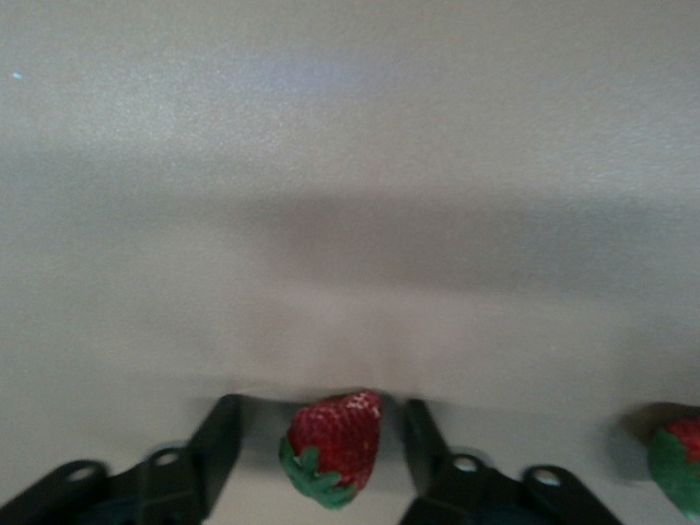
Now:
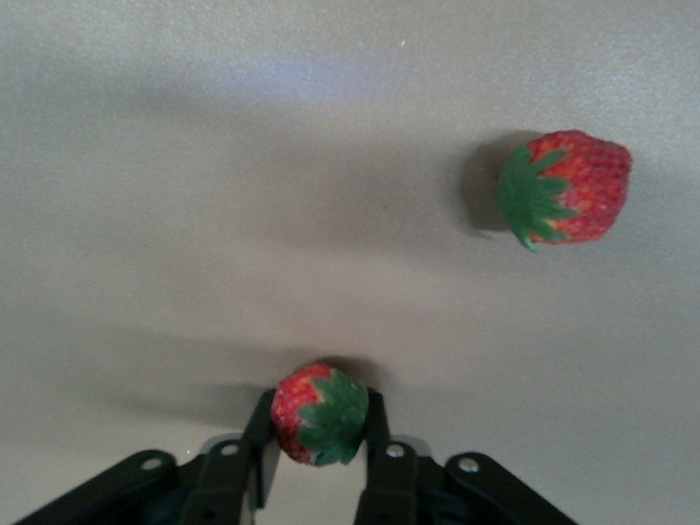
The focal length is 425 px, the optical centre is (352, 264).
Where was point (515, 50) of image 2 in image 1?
[657, 347]
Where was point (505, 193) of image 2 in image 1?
[671, 474]
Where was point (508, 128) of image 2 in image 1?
[655, 403]
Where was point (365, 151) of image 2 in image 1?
[532, 429]
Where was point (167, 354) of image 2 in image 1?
out of view
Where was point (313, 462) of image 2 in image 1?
moved
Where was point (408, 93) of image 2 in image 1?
[567, 384]
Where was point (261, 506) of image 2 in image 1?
on the gripper
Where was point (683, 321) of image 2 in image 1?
out of view
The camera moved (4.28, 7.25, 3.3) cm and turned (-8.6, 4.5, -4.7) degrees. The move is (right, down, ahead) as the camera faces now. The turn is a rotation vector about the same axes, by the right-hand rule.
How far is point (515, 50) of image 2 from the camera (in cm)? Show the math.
In image 1: (657, 347)
Lens distortion: small
Without the rotation = (657, 347) rotated by (8.6, -4.5, 4.7) degrees = (599, 301)
Parallax in y = 301 - 50 = 251 px
Pixels from centre = 301 - 264 = 37 px
Depth = (focal length * move down - pixels from centre * move ahead) / parallax = (425 * 7.25 - 37 * 3.3) / 251 = (3081.25 - 122.1) / 251 = 2959.15 / 251 = 11.8 cm
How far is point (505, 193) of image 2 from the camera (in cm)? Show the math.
In image 1: (671, 474)
Lens distortion: small
Without the rotation = (671, 474) rotated by (8.6, -4.5, 4.7) degrees = (591, 412)
Parallax in y = 412 - 193 = 219 px
Pixels from centre = 412 - 264 = 148 px
Depth = (focal length * move down - pixels from centre * move ahead) / parallax = (425 * 7.25 - 148 * 3.3) / 219 = (3081.25 - 488.4) / 219 = 2592.85 / 219 = 11.8 cm
